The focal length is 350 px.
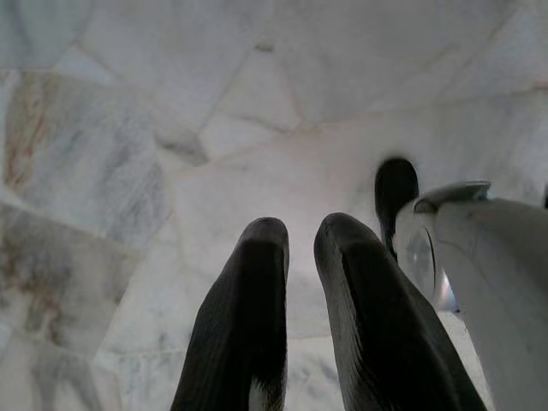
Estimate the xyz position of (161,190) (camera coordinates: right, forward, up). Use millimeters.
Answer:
(-240, 722, 31)

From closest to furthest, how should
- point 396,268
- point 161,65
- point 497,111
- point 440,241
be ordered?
point 396,268 < point 440,241 < point 497,111 < point 161,65

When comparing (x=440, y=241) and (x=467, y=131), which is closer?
(x=440, y=241)

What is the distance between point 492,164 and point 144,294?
733mm

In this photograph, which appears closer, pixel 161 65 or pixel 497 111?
pixel 497 111

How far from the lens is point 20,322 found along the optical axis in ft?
2.94

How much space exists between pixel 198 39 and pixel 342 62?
0.889 ft

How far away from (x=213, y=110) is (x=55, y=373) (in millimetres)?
790

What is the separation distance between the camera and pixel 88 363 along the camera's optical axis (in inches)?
33.82

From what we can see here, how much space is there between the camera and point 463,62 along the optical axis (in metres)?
0.57

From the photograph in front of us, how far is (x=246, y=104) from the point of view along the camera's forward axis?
652 millimetres

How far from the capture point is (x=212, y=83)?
659 mm

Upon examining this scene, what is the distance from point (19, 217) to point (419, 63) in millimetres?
931

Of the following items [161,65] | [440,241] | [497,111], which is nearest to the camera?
[440,241]

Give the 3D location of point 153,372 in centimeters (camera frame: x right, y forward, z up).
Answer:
(-29.0, 81.4, -39.0)

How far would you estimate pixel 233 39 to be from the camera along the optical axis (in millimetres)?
638

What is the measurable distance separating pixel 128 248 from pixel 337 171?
0.48m

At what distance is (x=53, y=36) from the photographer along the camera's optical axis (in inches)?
29.32

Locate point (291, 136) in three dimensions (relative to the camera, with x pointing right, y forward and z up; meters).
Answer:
(0.025, 0.645, 0.126)

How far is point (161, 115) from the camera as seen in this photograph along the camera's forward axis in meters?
0.69

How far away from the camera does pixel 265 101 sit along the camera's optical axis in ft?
2.11

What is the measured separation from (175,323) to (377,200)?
50.7 centimetres

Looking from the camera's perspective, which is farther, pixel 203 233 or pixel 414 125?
pixel 203 233
